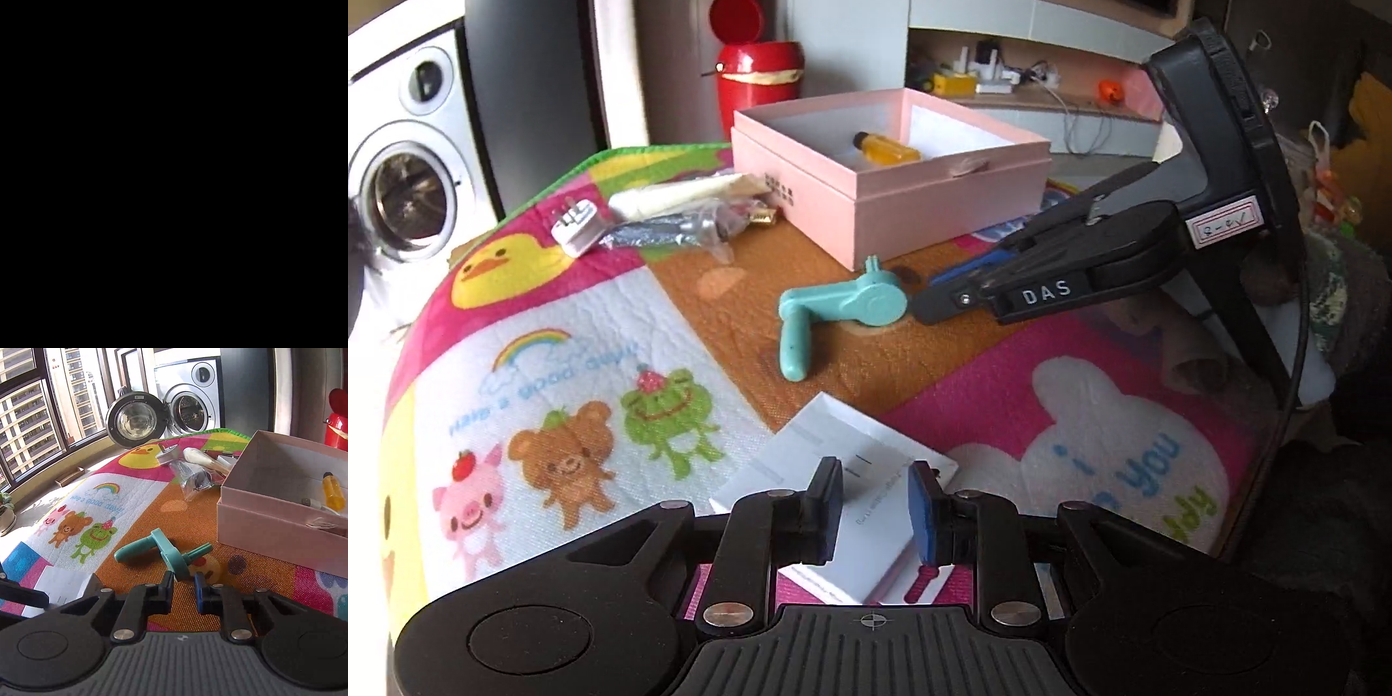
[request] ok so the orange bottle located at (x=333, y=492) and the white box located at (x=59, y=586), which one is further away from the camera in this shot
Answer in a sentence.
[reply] Of the orange bottle located at (x=333, y=492) and the white box located at (x=59, y=586), the one with the larger depth is the orange bottle.
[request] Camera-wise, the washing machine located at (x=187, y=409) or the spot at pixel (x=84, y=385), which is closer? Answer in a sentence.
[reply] Between the washing machine located at (x=187, y=409) and the spot at pixel (x=84, y=385), the one that comes first in depth is the washing machine located at (x=187, y=409).
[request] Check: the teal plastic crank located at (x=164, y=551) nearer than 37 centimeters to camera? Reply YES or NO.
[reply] YES
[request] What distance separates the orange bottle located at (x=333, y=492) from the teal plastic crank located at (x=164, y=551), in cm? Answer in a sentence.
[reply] Going straight from the orange bottle located at (x=333, y=492) to the teal plastic crank located at (x=164, y=551) covers 23.7 centimeters.
